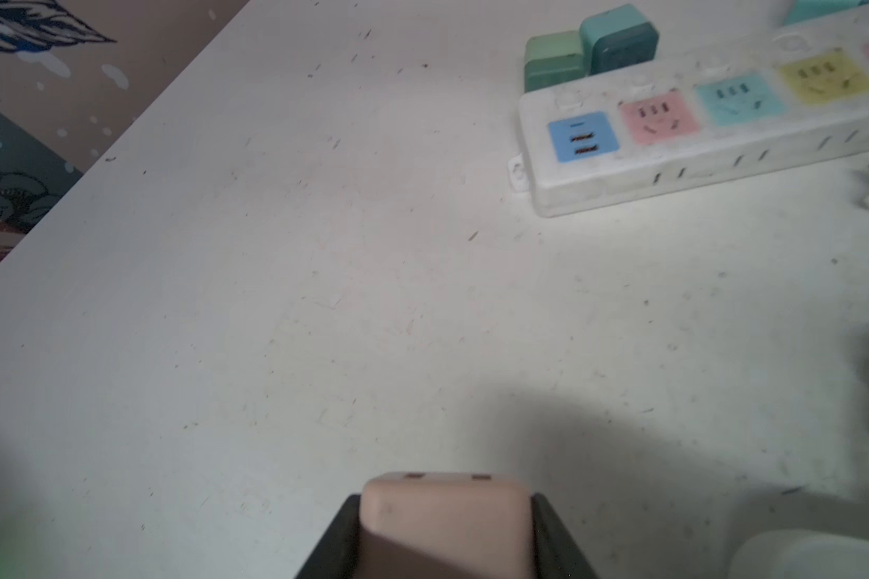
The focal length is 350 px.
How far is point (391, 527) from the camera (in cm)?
7.8
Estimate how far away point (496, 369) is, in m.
0.189
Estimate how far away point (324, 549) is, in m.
0.073
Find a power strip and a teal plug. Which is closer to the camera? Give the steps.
Power strip: pixel (838, 86), depth ≈ 18.5 cm
Teal plug: pixel (617, 33), depth ≈ 24.5 cm
Comparison: 18.5 < 24.5
Closer: power strip
